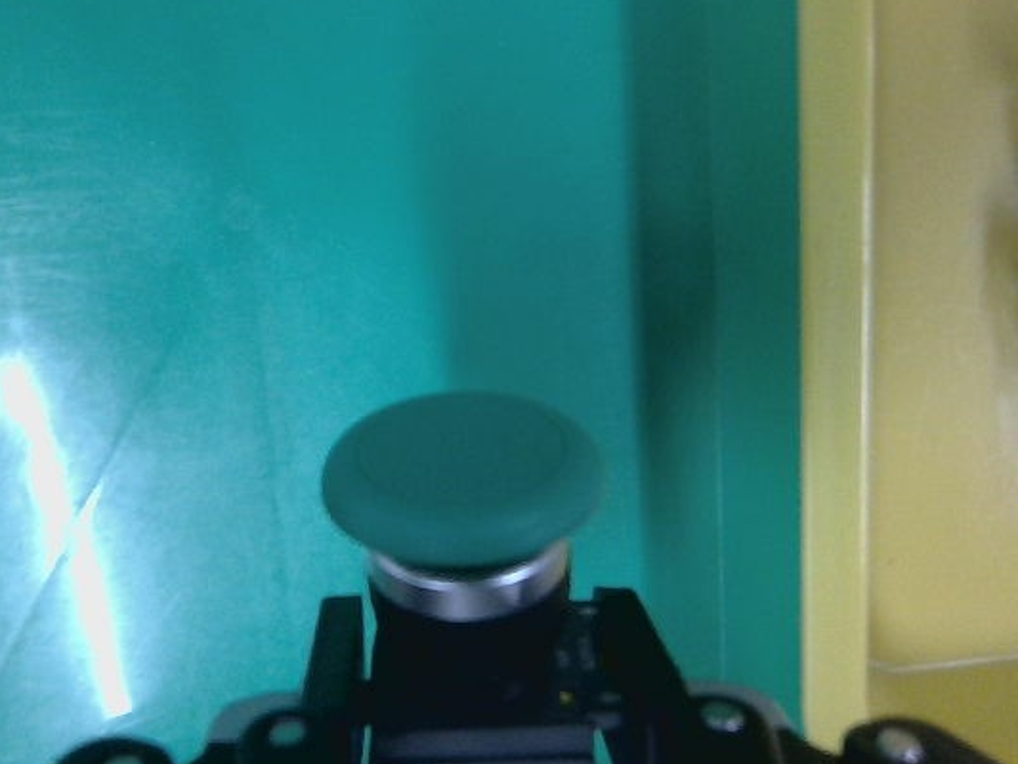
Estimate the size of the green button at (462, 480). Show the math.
Real size ~ 4.1 cm
Opposite edges: (323, 480), (602, 480)
Apparent size = 602 - 323 = 279 px
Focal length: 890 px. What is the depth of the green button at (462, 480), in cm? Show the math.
Depth = focal length * real size / apparent size = 890 * 4.1 / 279 = 13.1 cm
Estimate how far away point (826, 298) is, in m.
0.176
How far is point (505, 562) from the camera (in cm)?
12.2
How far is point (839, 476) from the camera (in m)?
0.184
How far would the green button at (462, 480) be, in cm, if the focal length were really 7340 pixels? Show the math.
Depth = focal length * real size / apparent size = 7340 * 4.1 / 279 = 107.9 cm
